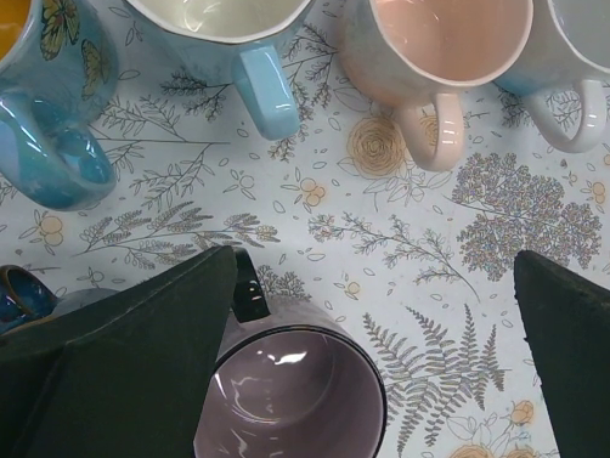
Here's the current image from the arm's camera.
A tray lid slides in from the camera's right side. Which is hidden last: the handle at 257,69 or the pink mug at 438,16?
the handle
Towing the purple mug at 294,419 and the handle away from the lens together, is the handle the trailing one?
yes
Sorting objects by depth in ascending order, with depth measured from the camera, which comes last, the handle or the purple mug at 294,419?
the purple mug
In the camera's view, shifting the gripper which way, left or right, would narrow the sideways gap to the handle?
left
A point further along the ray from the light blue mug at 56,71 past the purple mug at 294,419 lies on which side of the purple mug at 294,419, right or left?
right
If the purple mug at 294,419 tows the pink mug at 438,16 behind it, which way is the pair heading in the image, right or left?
left
